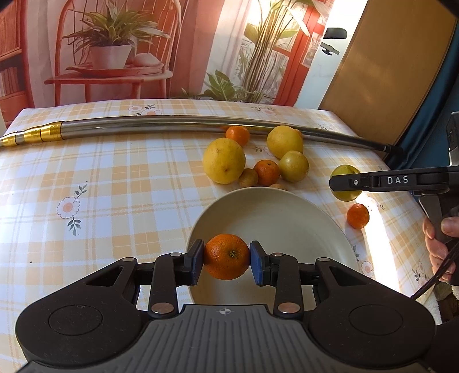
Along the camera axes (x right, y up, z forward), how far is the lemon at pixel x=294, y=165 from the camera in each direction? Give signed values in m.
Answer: (0.097, 0.042, 0.292)
